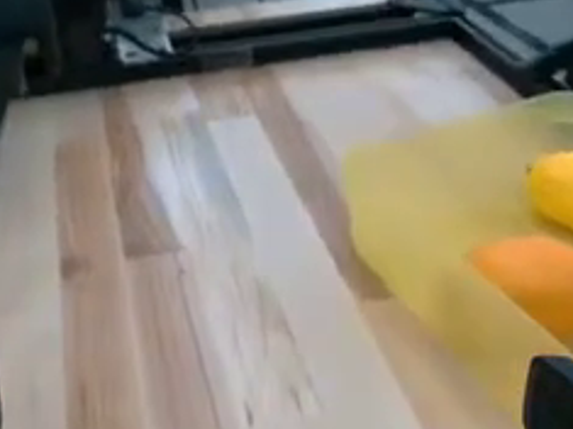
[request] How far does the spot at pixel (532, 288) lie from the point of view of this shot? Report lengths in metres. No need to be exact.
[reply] about 0.41m
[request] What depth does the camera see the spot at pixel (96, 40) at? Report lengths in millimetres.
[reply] about 746mm
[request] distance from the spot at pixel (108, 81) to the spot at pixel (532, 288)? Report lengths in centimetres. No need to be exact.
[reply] about 49cm
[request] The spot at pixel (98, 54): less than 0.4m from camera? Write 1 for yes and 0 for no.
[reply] 0
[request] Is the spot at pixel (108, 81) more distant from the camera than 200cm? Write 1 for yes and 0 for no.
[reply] 0
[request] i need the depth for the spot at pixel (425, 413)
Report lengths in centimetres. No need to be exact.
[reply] about 41cm
